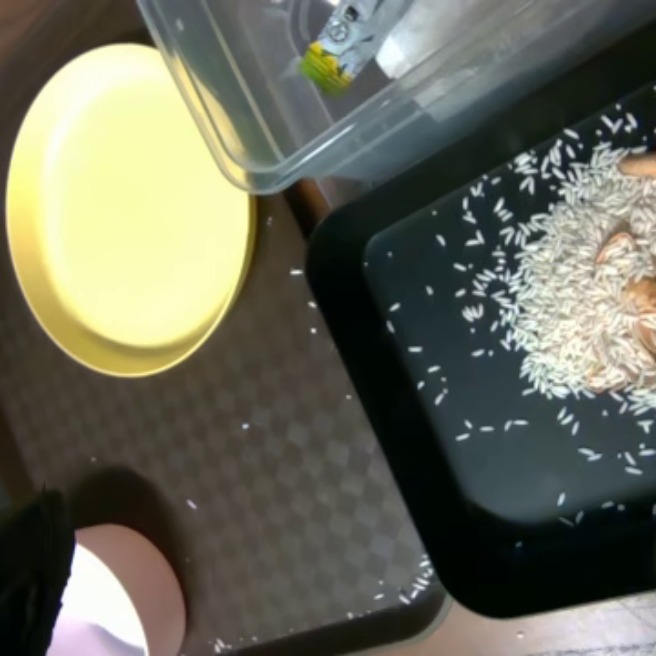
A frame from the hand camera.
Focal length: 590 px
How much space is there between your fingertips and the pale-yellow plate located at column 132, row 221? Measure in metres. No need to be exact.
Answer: Around 0.30 m
